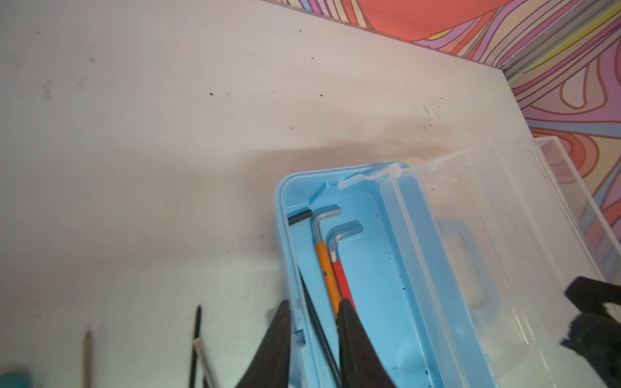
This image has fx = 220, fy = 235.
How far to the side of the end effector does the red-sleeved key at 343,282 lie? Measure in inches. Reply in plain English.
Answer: To line the gripper up with the red-sleeved key at 343,282, it needs to move 1.4 inches to the right.
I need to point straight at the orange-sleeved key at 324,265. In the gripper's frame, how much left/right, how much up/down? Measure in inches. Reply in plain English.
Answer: To center the orange-sleeved key at 324,265 on the tool axis, the gripper moves 0.6 inches to the right and 3.3 inches down.
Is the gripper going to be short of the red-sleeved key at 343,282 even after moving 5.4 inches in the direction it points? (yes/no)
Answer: No
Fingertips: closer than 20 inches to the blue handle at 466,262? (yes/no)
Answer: Yes
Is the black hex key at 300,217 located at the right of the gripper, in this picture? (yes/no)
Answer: No
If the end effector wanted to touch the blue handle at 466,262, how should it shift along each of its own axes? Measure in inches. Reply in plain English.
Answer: The hand-frame displacement from the fingertips to the blue handle at 466,262 is 8.7 inches to the right, 5.2 inches down and 6.5 inches forward.
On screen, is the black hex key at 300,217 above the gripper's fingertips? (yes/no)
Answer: Yes.
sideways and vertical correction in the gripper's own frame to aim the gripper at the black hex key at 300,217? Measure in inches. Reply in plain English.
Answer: The in-plane displacement from the gripper axis to the black hex key at 300,217 amounts to 0.4 inches to the left and 1.8 inches down.
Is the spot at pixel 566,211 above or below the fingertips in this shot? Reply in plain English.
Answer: In the shot, the spot at pixel 566,211 is above the fingertips.
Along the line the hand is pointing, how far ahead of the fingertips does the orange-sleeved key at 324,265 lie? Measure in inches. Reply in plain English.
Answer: Depth-wise, along the approach, the orange-sleeved key at 324,265 lies in front of the fingers by 4.4 inches.
